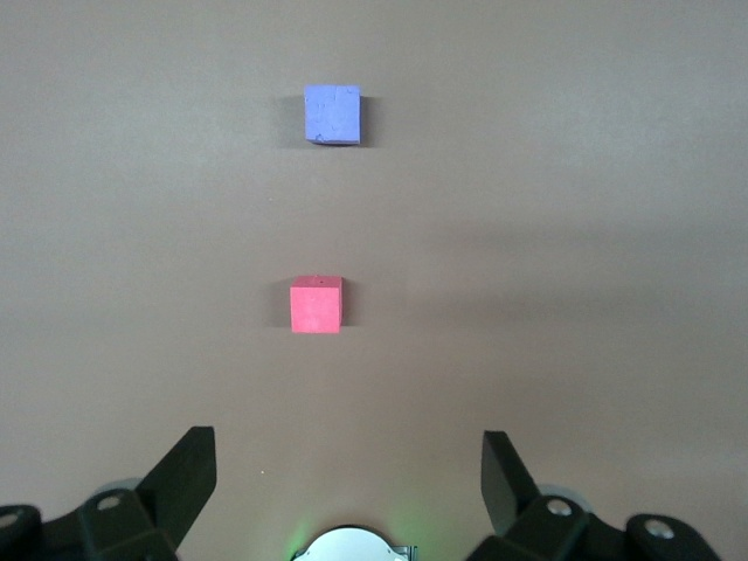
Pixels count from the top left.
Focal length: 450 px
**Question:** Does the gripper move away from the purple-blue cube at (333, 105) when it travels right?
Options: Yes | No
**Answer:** Yes

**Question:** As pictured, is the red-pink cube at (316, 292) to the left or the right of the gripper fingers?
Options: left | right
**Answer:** left

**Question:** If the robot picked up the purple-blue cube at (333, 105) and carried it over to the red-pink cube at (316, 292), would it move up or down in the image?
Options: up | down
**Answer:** down

